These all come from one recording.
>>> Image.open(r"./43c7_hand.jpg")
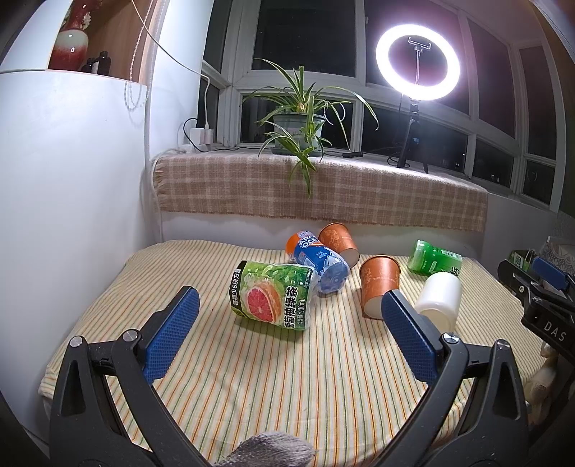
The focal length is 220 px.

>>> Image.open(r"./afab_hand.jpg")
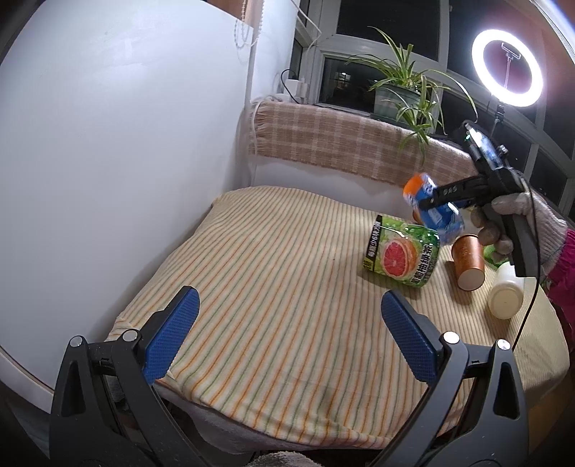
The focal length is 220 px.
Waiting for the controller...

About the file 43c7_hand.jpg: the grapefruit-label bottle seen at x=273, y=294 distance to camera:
242mm.
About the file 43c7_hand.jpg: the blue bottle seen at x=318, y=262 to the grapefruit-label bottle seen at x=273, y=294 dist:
116mm.
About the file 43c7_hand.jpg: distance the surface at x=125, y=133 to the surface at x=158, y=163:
120mm.
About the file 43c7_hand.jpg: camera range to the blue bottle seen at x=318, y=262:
336mm.
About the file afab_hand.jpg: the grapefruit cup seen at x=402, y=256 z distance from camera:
246mm.
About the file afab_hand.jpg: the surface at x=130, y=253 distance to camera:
254mm.
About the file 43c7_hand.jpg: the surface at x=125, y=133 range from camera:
356mm.
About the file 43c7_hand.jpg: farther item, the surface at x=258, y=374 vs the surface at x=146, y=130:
The surface at x=146, y=130.
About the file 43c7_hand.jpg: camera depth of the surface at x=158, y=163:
456mm.
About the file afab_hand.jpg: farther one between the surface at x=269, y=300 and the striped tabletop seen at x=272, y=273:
The striped tabletop seen at x=272, y=273.
